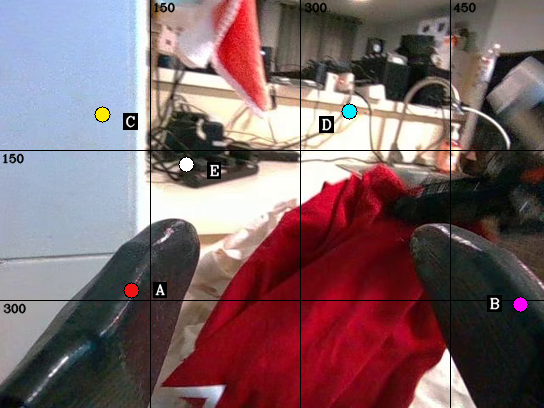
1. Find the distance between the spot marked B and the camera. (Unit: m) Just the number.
0.06
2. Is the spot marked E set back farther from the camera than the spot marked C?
yep
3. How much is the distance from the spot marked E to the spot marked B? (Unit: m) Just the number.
0.73
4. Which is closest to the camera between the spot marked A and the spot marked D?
spot marked A
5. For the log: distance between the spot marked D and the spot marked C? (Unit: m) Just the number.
0.97
